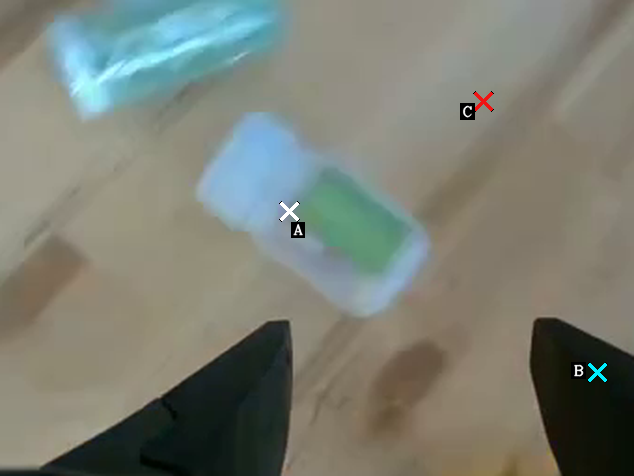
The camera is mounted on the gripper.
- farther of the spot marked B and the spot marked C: The spot marked C
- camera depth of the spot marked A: 16.3 cm
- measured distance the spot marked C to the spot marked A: 9.1 cm
